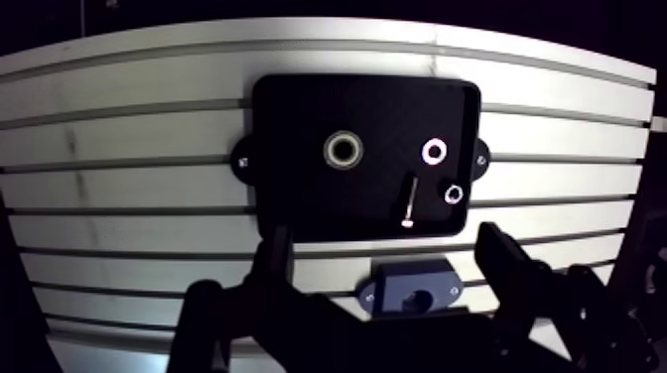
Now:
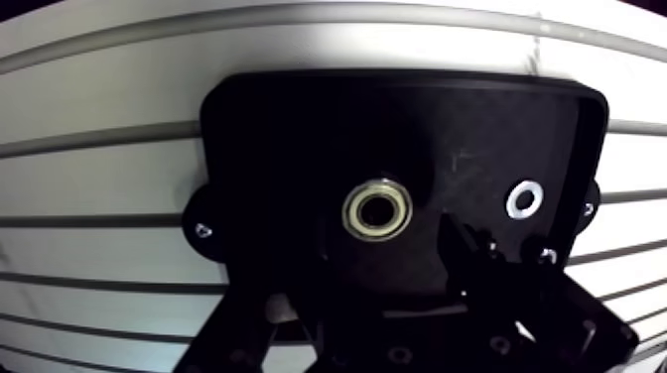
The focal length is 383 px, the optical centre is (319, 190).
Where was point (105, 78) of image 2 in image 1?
[192, 72]
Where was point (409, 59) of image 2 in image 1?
[359, 68]
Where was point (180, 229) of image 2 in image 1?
[227, 165]
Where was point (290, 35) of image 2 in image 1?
[298, 55]
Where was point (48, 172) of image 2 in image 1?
[139, 128]
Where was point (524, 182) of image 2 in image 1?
[432, 139]
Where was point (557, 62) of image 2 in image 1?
[449, 69]
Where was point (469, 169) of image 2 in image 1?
[396, 130]
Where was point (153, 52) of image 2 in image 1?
[223, 59]
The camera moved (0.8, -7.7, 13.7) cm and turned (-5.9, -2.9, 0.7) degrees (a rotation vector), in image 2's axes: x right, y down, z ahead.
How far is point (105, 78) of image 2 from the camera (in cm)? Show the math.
Match in image 1: (192, 72)
Lens distortion: too large to triangulate
Depth ≈ 15.7 cm
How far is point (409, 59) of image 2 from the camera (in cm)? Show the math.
Match in image 1: (359, 68)
Lens distortion: too large to triangulate
Depth ≈ 15.9 cm
